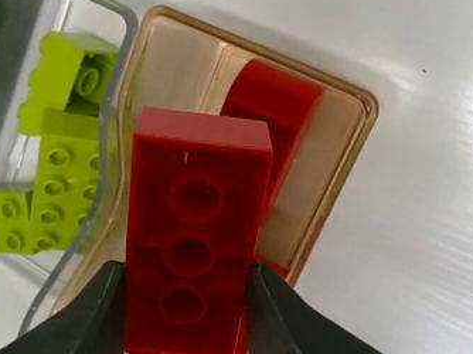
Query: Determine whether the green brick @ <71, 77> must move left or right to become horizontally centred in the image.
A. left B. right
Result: B
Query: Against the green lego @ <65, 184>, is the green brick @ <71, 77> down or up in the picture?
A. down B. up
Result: B
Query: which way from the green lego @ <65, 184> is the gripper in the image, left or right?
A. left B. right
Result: B
